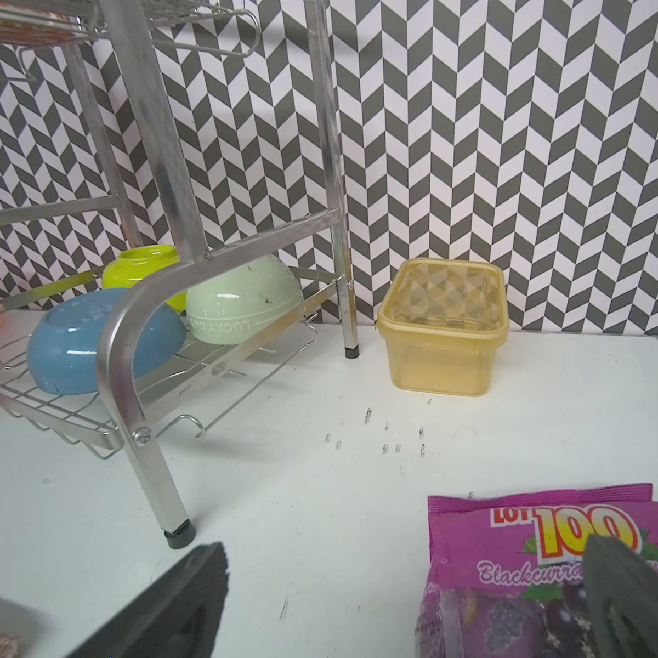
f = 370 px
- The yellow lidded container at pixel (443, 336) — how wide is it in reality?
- 10.8 centimetres
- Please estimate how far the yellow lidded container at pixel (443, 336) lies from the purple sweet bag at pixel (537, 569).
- 16.9 centimetres
